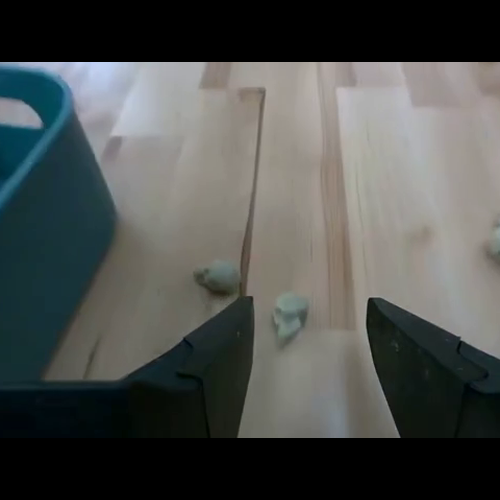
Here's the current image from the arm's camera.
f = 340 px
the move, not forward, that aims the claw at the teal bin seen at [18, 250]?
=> It needs 8.8 centimeters to the left and 2.2 centimeters up.
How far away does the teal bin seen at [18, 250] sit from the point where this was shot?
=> The depth is 9.8 centimeters.
